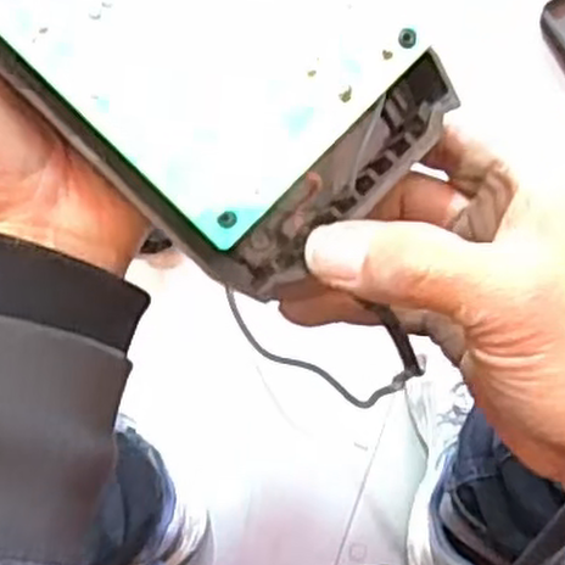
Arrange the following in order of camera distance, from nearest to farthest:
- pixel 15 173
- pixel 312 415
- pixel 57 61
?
pixel 57 61 < pixel 15 173 < pixel 312 415

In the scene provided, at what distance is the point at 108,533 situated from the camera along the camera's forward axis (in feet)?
1.967

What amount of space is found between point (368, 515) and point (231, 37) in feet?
2.018

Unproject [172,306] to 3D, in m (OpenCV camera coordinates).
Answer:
(-0.091, 0.020, 0.756)

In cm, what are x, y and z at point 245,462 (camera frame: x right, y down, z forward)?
(-3.2, 15.7, 79.2)

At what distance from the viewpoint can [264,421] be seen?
790 millimetres

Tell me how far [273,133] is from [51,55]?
6.4cm

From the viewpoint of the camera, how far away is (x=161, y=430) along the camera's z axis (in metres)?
0.773

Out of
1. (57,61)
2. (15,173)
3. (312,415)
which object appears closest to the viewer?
(57,61)

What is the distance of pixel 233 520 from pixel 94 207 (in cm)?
54.2

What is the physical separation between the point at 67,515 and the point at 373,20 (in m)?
0.182

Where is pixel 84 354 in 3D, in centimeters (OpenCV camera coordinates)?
(-6.4, 2.4, 30.1)

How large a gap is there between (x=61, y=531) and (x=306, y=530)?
0.534m

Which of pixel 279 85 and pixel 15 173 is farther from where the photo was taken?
pixel 15 173

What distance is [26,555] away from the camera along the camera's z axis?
280mm

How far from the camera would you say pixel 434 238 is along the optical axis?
0.874 feet

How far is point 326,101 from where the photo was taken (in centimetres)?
26.1

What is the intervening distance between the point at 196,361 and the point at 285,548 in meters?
0.187

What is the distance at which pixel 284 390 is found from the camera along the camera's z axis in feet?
2.584

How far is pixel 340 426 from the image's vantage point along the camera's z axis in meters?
0.793

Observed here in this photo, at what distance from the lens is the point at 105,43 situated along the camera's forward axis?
10.09 inches

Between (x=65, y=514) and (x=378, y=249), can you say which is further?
(x=65, y=514)

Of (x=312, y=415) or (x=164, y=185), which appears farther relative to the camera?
(x=312, y=415)
